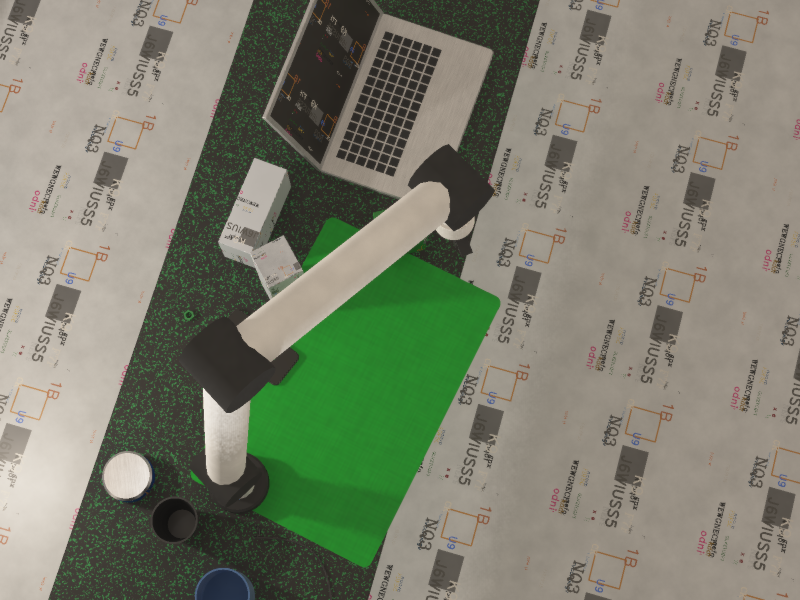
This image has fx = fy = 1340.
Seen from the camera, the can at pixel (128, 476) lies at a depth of 2.28 metres.
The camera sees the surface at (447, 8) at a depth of 2.52 metres.
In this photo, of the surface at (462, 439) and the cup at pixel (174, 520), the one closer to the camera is the cup at pixel (174, 520).
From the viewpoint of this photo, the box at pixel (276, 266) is 2.19 metres away.
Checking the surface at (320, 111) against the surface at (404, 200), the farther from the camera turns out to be the surface at (320, 111).
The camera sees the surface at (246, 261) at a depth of 2.38 metres.
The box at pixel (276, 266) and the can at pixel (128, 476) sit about 0.45 metres from each other.
